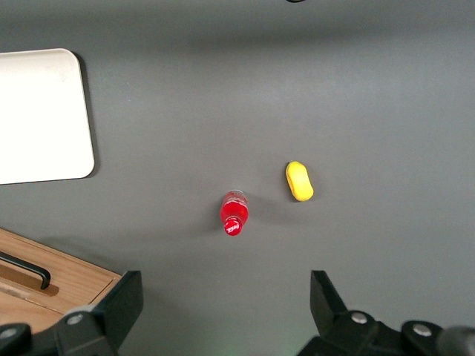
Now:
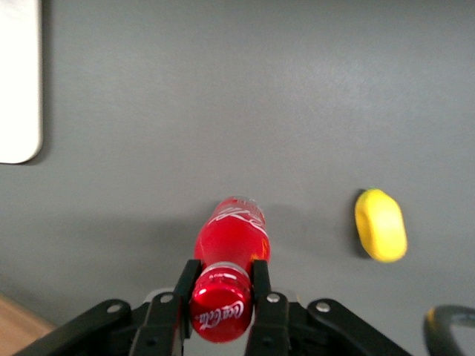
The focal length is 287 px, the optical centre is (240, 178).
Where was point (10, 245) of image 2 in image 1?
[84, 228]
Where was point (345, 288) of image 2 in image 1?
[288, 221]
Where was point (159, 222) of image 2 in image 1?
[173, 200]
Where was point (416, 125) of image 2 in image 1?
[314, 121]
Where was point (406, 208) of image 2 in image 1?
[316, 169]
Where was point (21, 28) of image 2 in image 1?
[72, 96]
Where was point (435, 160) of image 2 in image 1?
[328, 139]
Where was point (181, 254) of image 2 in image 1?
[189, 217]
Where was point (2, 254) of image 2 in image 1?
[80, 234]
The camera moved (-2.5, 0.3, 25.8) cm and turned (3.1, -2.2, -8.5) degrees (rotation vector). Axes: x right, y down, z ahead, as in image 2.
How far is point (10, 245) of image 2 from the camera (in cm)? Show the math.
Same point in image 1: (84, 228)
Lens distortion: small
With the camera's turn undone = (84, 228) rotated by (-3.1, 2.2, 8.5) degrees = (90, 220)
Parallax in x = 90 - 10 = 80 px
Pixels from centre = 90 - 240 = -150 px
Depth = (focal length * move right - pixels from centre * move ahead) / parallax = (287 * (-2.5) - (-150) * 25.8) / 80 = (-717.5 - (-3870)) / 80 = 3152.5 / 80 = 39.4 cm
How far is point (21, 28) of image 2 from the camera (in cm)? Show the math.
Same point in image 1: (72, 96)
Lens distortion: small
With the camera's turn undone = (72, 96) rotated by (-3.1, 2.2, 8.5) degrees = (101, 92)
Parallax in x = 101 - 21 = 80 px
Pixels from centre = 101 - 240 = -139 px
Depth = (focal length * move right - pixels from centre * move ahead) / parallax = (287 * (-2.5) - (-139) * 25.8) / 80 = (-717.5 - (-3586.2)) / 80 = 2868.7 / 80 = 35.9 cm
